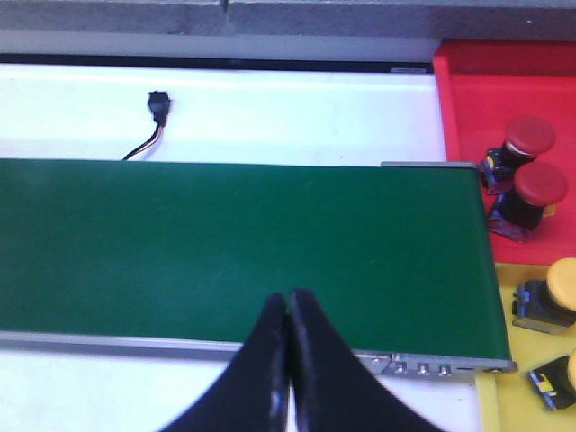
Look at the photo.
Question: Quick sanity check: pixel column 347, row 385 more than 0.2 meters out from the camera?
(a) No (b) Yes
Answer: a

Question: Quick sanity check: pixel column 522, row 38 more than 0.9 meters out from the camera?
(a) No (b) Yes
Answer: a

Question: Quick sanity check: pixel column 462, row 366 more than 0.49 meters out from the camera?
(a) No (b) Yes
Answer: a

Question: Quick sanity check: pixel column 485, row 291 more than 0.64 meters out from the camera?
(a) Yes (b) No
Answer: b

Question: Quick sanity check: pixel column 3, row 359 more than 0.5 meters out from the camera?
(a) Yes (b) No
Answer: b

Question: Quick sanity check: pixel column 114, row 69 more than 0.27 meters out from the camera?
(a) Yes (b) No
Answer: a

